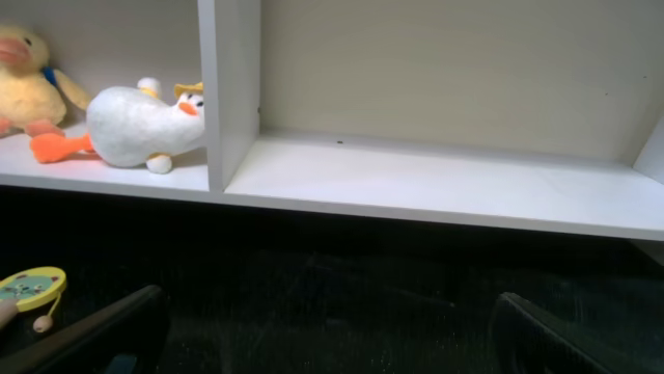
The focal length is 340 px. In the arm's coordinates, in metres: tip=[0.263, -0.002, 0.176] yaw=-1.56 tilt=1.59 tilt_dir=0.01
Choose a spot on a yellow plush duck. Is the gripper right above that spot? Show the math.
Yellow plush duck: at (33, 109)
Going straight down, the gripper lands: below the picture
Gap right in the picture ≈ -0.321 m
Gap up in the picture ≈ 0.281 m
Picture right, in the arm's axes = (cos(yaw), sin(yaw)) = (cos(-1.56), sin(-1.56)) = (0.011, -1.000)
Picture up, in the arm's axes = (-sin(yaw), cos(yaw)) = (1.000, 0.011)
Move = gap right × picture right + gap up × picture up = -0.321 × (0.011, -1.000) + 0.281 × (1.000, 0.011) = (0.277, 0.324) m
Goal = tip + move = (0.263, -0.002) + (0.277, 0.324) = (0.540, 0.322) m
Length of the move = √(0.277² + 0.324²) = 0.426 m
Lined up (within 0.02 m)? 0.426 ≥ 0.02, so no
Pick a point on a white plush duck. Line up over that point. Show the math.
White plush duck: at (143, 131)
Going straight down, the gripper lands: below the picture
Gap right in the picture ≈ -0.169 m
Gap up in the picture ≈ 0.216 m
Picture right, in the arm's axes = (cos(yaw), sin(yaw)) = (cos(-1.56), sin(-1.56)) = (0.011, -1.000)
Picture up, in the arm's axes = (-sin(yaw), cos(yaw)) = (1.000, 0.011)
Move = gap right × picture right + gap up × picture up = -0.169 × (0.011, -1.000) + 0.216 × (1.000, 0.011) = (0.214, 0.171) m
Goal = tip + move = (0.263, -0.002) + (0.214, 0.171) = (0.477, 0.169) m
Length of the move = √(0.214² + 0.171²) = 0.274 m
Lined up already (within 0.02 m)? 0.274 ≥ 0.02, so no
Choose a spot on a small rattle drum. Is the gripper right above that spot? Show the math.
Small rattle drum: at (33, 287)
Going straight down, the gripper lands: below the picture
Gap right in the picture ≈ -0.244 m
Gap up in the picture ≈ 0.138 m
Picture right, in the arm's axes = (cos(yaw), sin(yaw)) = (cos(-1.56), sin(-1.56)) = (0.011, -1.000)
Picture up, in the arm's axes = (-sin(yaw), cos(yaw)) = (1.000, 0.011)
Move = gap right × picture right + gap up × picture up = -0.244 × (0.011, -1.000) + 0.138 × (1.000, 0.011) = (0.135, 0.246) m
Goal = tip + move = (0.263, -0.002) + (0.135, 0.246) = (0.398, 0.244) m
Length of the move = √(0.135² + 0.246²) = 0.281 m
Lined up (within 0.02 m)? 0.281 ≥ 0.02, so no
